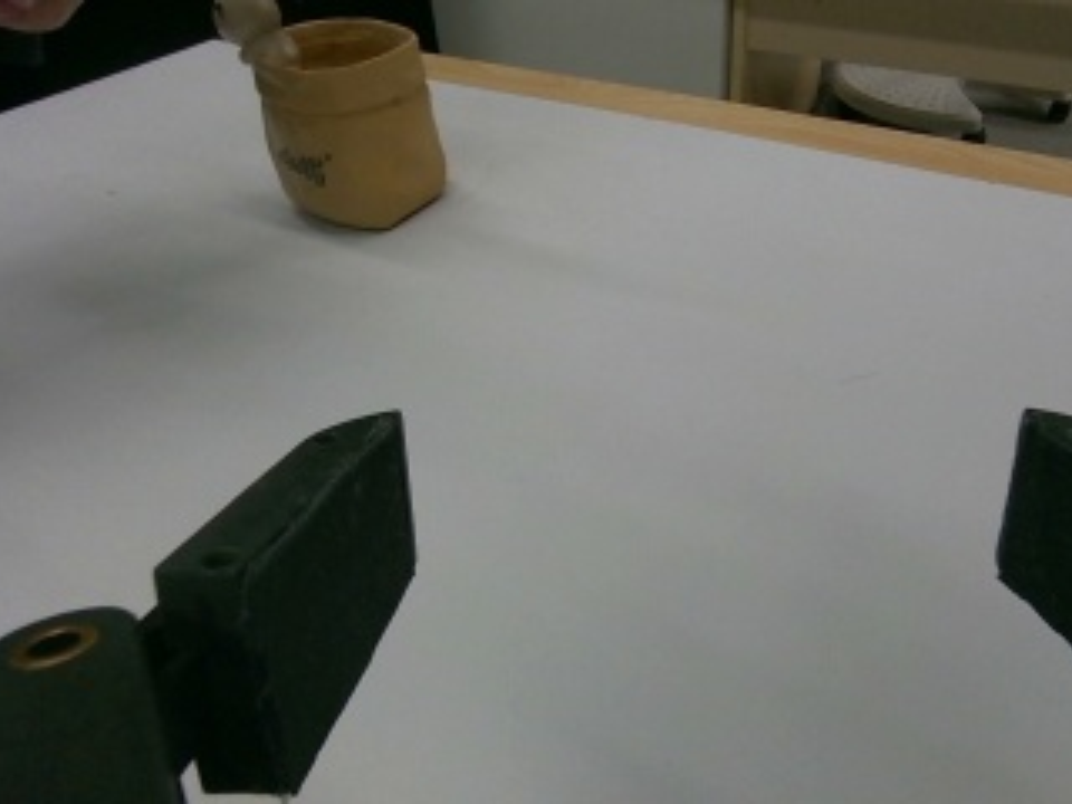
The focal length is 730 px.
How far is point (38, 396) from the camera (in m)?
0.268
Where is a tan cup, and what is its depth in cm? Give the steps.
Position in the image: (350, 125)
Edges: (270, 142), (430, 105)
Apparent size = √((430 - 270)² + (142 - 105)²) = 164 px
Real size ≈ 7.4 cm
Distance = focal length × real size / apparent size = 730 × 7.4 / 164 = 32.9 cm
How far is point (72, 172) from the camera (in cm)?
41.3
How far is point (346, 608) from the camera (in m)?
0.079
